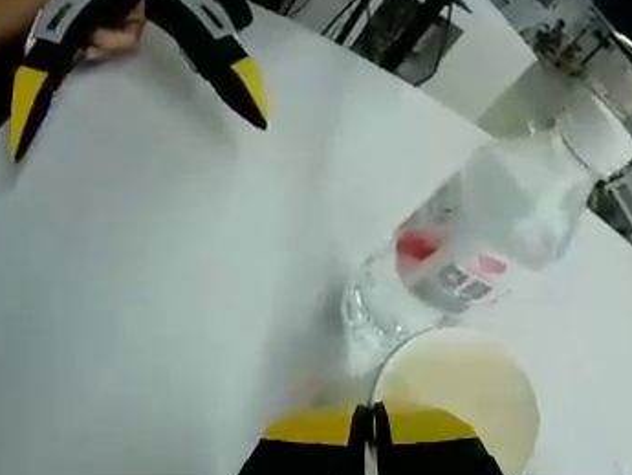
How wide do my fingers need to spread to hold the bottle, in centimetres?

5.2

